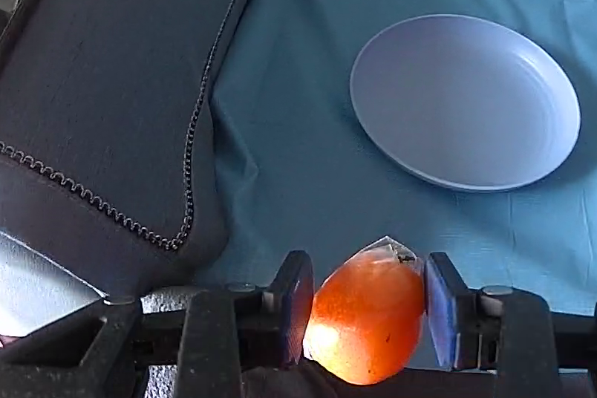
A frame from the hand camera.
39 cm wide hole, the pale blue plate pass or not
yes
